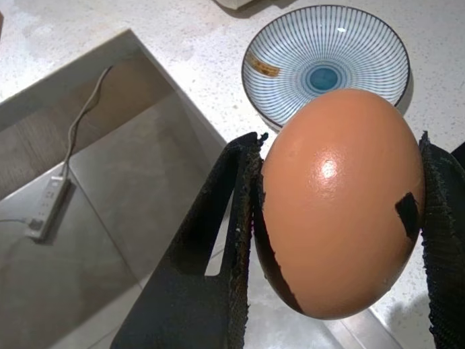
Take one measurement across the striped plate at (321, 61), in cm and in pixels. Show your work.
True size ≈ 17.9 cm
Edge pixels: (242, 77), (403, 45)
Size in pixels = √((403 - 242)² + (77 - 45)²) = 164 px
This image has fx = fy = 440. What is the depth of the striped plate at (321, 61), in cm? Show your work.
Depth = focal length · true size / size in pixels = 440 · 17.9 / 164 = 48.0 cm
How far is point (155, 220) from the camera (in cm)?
135.4
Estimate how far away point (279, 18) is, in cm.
50.8
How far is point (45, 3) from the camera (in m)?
0.591
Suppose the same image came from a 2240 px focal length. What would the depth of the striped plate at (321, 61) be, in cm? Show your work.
Depth = focal length · true size / size in pixels = 2240 · 17.9 / 164 = 244.5 cm
